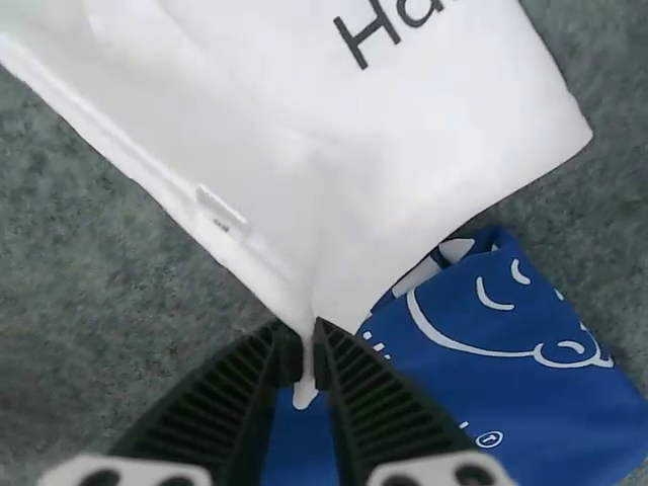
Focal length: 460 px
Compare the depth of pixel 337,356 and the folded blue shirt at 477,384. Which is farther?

The folded blue shirt at 477,384

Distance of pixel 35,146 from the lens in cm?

17 cm

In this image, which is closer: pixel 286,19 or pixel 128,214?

Pixel 286,19

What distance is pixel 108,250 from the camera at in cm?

19 cm

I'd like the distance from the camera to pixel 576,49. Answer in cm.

17 cm

